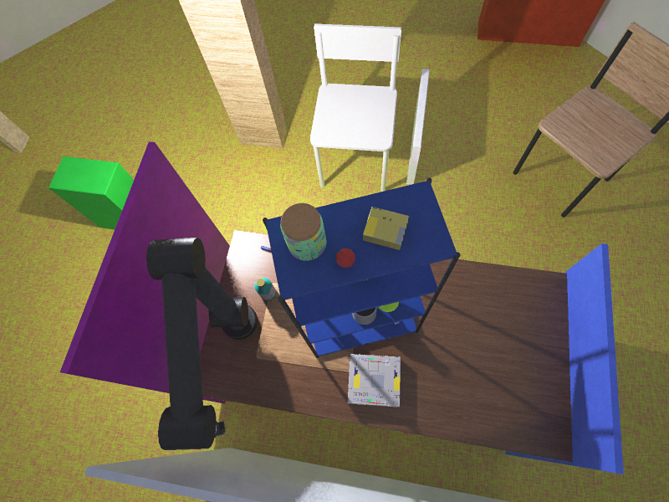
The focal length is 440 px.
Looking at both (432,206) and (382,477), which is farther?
(382,477)

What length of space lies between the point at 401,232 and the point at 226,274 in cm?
104.1

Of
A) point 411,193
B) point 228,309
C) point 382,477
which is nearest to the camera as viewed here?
point 411,193

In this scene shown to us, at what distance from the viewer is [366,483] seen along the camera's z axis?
1766mm

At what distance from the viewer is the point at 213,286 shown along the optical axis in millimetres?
1279

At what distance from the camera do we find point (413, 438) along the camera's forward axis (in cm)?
217.9

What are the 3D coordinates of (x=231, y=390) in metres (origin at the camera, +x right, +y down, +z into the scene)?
(-0.377, 0.508, 1.599)

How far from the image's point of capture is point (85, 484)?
219.2 cm

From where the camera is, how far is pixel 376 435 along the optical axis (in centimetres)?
219.5

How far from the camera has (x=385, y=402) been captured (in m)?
1.518

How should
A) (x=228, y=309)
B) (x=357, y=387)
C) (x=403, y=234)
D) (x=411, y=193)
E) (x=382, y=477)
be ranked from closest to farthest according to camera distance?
1. (x=403, y=234)
2. (x=411, y=193)
3. (x=228, y=309)
4. (x=357, y=387)
5. (x=382, y=477)

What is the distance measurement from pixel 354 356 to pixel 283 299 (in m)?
0.747

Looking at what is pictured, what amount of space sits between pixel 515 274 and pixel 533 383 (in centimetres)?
40.8

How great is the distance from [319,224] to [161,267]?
466mm

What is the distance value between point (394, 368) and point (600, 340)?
2.168 ft

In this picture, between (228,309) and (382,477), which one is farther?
(382,477)

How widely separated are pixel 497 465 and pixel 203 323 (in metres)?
1.547

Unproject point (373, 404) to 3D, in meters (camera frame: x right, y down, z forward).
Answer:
(0.134, 0.531, 1.517)

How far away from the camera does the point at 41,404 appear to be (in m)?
2.355

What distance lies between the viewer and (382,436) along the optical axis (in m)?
2.192

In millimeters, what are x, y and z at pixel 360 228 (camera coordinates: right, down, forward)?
(56, -48, 958)

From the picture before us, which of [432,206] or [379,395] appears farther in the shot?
[379,395]

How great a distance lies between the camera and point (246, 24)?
78.77 inches
